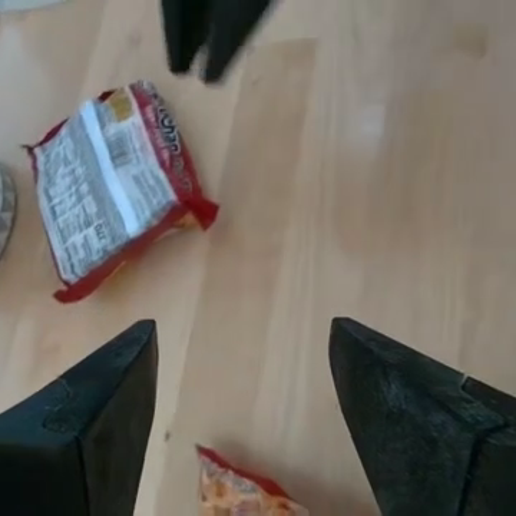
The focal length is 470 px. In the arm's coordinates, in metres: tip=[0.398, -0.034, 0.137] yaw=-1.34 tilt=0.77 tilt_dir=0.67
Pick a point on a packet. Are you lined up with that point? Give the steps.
Packet: pixel (112, 165)
Going straight down, the gripper lands at: (335, 386)
Gap right in the picture ~ -0.116 m
Gap up in the picture ~ 0.133 m
Picture right, in the arm's axes = (cos(yaw), sin(yaw)) = (cos(-1.34), sin(-1.34)) = (0.229, -0.973)
Picture up, in the arm's axes = (-sin(yaw), cos(yaw)) = (0.973, 0.229)
Move = gap right * picture right + gap up * picture up = -0.116 * (0.229, -0.973) + 0.133 * (0.973, 0.229) = (0.103, 0.143) m
Target = tip + move = (0.398, -0.034) + (0.103, 0.143) = (0.501, 0.109) m
Distance to move = sqrt(0.103**2 + 0.143**2) = 0.176 m
Lined up (within 0.02 m)? 0.176 >= 0.02, so no
